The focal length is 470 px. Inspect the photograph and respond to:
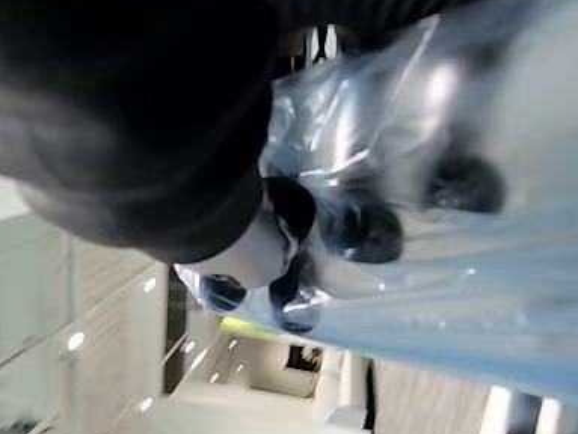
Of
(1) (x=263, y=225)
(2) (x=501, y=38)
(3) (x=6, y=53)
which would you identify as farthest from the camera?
(2) (x=501, y=38)

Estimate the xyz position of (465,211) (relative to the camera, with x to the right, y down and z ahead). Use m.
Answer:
(0.047, -0.001, 0.130)

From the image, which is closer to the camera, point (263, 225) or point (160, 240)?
point (160, 240)

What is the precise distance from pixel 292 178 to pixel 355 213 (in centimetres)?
1.8

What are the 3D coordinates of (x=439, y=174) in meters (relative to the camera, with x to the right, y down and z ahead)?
(0.039, -0.011, 0.129)

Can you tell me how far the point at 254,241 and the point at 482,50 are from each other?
72 millimetres

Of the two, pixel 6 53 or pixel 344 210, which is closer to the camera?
pixel 6 53

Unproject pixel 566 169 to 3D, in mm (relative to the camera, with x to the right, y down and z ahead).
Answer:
(68, -11, 123)

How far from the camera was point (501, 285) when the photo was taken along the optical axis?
131 mm

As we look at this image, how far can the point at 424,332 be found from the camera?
13.9cm

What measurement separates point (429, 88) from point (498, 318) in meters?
0.067

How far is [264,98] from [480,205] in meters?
0.085

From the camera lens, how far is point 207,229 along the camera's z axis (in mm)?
69

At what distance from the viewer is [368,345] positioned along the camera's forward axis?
5.68 inches

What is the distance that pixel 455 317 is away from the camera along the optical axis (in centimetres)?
13.5

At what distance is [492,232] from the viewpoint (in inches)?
5.09

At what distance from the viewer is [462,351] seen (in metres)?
0.136

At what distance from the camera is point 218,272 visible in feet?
0.297

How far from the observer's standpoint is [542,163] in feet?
0.405

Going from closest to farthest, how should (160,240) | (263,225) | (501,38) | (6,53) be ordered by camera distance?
(6,53), (160,240), (263,225), (501,38)

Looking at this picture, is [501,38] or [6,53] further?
[501,38]
